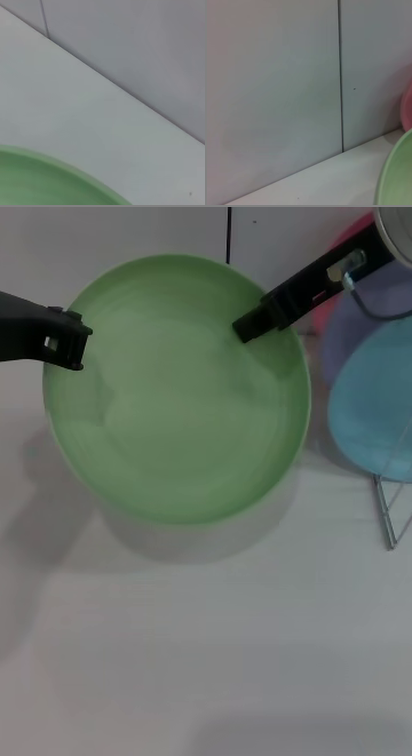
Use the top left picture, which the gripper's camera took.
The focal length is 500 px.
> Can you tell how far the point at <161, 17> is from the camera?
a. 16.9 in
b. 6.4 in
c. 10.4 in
a.
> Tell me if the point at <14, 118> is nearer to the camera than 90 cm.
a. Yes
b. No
a.
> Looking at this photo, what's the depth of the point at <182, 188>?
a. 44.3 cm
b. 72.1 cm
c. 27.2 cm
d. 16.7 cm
a.
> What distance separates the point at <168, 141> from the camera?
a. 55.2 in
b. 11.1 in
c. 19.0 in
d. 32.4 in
c.
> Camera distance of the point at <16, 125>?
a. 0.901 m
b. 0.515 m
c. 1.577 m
b.
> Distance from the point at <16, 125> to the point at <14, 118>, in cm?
1.0 cm
